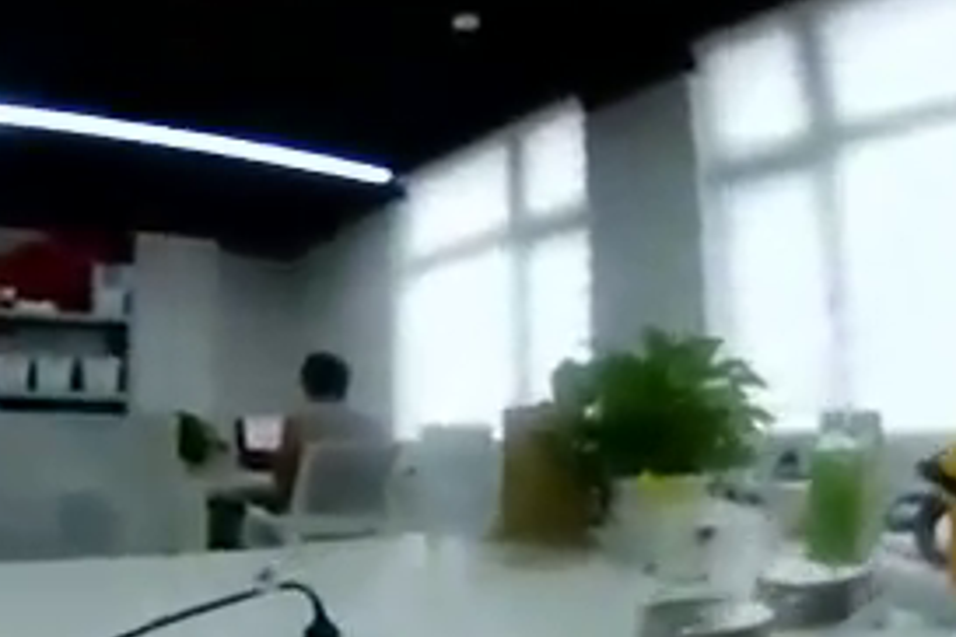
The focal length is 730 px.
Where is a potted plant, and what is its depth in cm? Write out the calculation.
Pixel: (663, 414)
Edge pixels: (587, 485), (721, 342)
Size in the image = √((721 - 587)² + (485 - 342)²) = 196 px
Physical size ≈ 32.1 cm
Depth = focal length × physical size / size in the image = 730 × 32.1 / 196 = 119.6 cm
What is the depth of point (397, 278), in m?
4.916
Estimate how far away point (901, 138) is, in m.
2.240
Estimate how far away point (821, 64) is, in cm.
249.7
